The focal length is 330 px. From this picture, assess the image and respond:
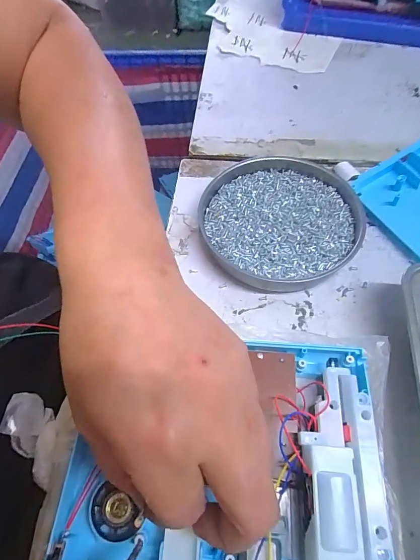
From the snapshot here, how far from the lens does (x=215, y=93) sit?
411mm

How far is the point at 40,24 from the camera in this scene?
225 millimetres

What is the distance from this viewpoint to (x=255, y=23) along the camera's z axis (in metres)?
0.490

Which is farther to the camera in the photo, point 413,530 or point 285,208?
point 285,208

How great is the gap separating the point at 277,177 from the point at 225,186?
52 mm

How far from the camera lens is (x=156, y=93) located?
103.6 centimetres

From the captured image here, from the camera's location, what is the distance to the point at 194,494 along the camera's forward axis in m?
0.130

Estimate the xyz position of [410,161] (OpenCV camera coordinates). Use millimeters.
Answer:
(191, -113, 319)

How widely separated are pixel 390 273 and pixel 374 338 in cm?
8.8

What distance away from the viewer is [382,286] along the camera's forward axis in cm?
27.5

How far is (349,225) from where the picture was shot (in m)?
0.290

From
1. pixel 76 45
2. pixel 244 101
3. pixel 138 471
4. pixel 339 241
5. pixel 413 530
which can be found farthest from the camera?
pixel 244 101

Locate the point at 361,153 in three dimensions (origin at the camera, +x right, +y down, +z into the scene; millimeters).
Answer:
(157, -130, 345)

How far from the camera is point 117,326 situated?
133mm

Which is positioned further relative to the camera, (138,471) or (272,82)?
(272,82)

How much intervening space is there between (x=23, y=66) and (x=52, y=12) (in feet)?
0.152

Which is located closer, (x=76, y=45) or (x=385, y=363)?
(x=385, y=363)

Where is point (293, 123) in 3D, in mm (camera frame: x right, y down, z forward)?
(94, -175, 373)

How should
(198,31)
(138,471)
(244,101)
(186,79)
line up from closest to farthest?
(138,471), (244,101), (186,79), (198,31)

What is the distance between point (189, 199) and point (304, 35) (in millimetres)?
338

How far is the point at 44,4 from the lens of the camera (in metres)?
0.227

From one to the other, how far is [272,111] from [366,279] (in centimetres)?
22.5
